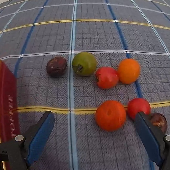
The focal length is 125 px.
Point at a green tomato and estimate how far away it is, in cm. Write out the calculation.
Location: (84, 63)
Edge pixels: (71, 64), (96, 64)
Span in pixels = 96 - 71 = 25 px
Physical span ~ 3.7 cm
Distance from the camera = focal length * physical span / span in pixels = 125 * 3.7 / 25 = 18.5 cm
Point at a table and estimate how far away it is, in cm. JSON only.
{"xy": [93, 39], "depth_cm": 24.2}
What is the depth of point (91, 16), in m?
0.29
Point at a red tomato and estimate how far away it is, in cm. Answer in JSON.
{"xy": [139, 108], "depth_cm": 14.5}
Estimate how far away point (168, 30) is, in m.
0.29
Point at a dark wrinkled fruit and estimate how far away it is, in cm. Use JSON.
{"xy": [159, 121], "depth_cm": 13.7}
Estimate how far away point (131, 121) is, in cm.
15.8
